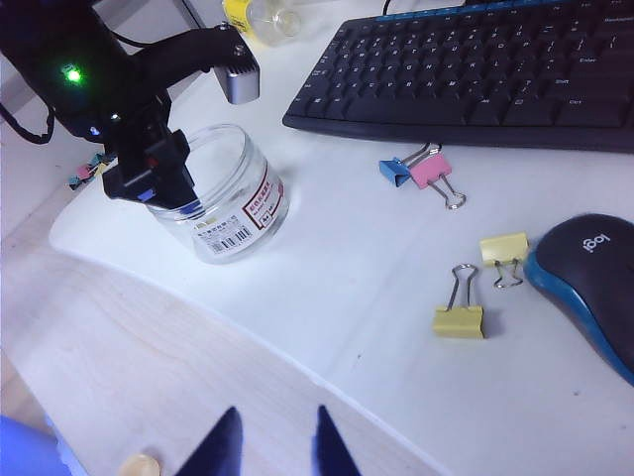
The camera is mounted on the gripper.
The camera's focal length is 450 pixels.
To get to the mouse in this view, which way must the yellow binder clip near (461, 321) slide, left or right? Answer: right
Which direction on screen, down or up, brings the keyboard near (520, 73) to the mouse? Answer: down
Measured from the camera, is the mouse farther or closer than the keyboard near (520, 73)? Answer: closer
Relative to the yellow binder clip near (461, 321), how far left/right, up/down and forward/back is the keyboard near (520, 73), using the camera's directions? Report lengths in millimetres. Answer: right 66 / up 161 / forward 79
